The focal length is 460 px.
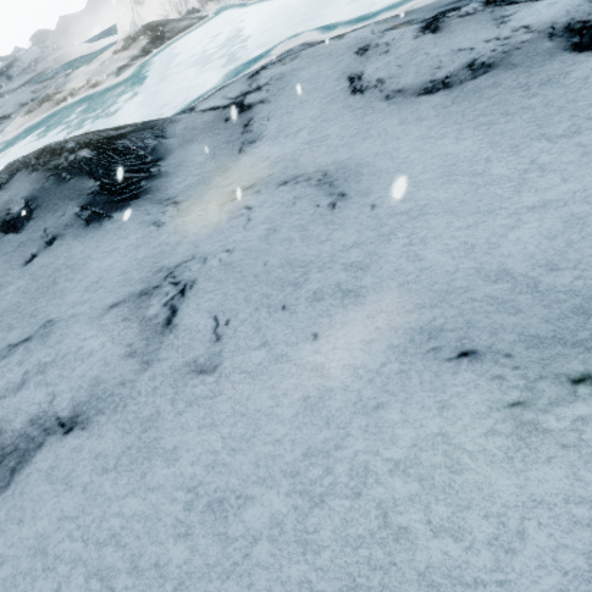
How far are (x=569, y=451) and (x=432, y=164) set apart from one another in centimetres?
238

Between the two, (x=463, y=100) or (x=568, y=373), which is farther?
(x=463, y=100)

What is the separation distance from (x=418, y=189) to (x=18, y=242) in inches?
178

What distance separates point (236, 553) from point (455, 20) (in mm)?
5428

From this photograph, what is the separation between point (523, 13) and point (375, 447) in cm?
451

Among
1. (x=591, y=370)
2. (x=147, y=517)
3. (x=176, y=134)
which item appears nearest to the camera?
(x=591, y=370)

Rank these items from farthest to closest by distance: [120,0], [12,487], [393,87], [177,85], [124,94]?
[120,0], [124,94], [177,85], [393,87], [12,487]

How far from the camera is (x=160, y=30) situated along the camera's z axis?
54.7ft

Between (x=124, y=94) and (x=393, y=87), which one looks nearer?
(x=393, y=87)

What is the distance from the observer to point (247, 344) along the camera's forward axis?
2799 millimetres

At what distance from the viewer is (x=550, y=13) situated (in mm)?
4149

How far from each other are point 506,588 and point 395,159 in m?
3.06

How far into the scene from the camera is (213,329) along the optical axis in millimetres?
2990

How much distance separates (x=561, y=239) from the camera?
2561 millimetres

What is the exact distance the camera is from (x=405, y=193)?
3.41 metres

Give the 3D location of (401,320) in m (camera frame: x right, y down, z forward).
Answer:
(0.56, 0.12, 2.54)

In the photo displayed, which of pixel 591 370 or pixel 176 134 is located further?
pixel 176 134

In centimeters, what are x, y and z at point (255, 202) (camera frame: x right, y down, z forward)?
(-37, -86, 407)

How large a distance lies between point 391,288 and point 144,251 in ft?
8.01

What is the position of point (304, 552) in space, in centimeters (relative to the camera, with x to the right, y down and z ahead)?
(3, 98, 188)

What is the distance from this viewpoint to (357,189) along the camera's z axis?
3668mm

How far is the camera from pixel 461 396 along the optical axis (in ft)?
6.84

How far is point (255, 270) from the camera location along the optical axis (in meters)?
3.31
